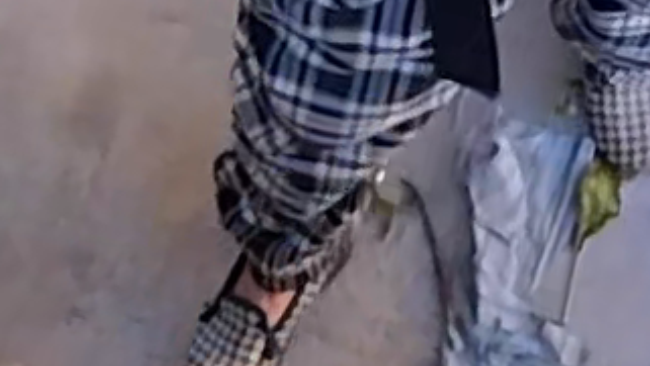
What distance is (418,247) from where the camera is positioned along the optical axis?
1.204 m

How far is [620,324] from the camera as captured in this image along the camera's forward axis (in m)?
1.170

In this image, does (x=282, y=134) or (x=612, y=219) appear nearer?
(x=282, y=134)

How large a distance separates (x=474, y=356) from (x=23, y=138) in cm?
50.9

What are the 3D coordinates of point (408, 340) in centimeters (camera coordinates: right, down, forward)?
(7.9, 14.9, 118.9)

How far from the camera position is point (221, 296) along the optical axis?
3.834ft

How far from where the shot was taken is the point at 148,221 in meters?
1.245

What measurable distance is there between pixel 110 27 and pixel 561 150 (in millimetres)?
476

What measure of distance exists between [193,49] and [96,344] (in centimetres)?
30.7

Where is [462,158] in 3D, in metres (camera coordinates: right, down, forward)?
(0.133, -0.023, 1.206)

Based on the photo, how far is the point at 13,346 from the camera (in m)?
1.246

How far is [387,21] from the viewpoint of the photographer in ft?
2.292

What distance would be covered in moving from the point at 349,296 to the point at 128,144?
0.891ft

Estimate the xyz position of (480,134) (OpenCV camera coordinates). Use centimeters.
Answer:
(15.0, -4.7, 120.4)

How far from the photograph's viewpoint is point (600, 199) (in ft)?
3.892

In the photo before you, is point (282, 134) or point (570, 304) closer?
point (282, 134)

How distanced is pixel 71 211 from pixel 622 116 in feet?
1.803

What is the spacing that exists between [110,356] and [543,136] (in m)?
0.468

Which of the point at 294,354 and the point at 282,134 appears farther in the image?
the point at 294,354

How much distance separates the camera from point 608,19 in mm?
799

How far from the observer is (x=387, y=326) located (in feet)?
3.920
